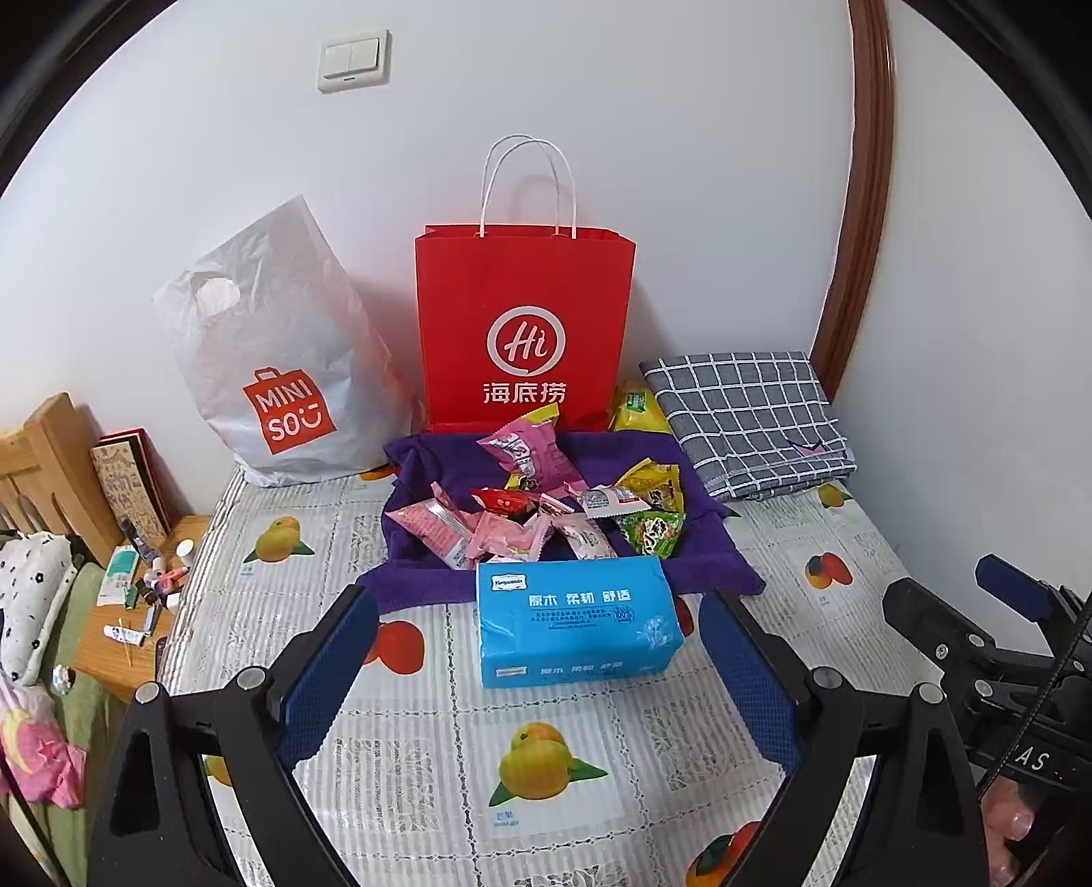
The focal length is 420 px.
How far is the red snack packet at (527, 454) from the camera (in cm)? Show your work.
Actual span ≈ 9.0 cm
Edges: (509, 422), (550, 494)
Apparent span = √((550 - 509)² + (494 - 422)²) = 83 px
Distance = focal length · actual span / apparent span = 420 · 9.0 / 83 = 45.5 cm
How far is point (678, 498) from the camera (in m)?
0.447
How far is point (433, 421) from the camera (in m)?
0.488
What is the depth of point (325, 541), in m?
0.400
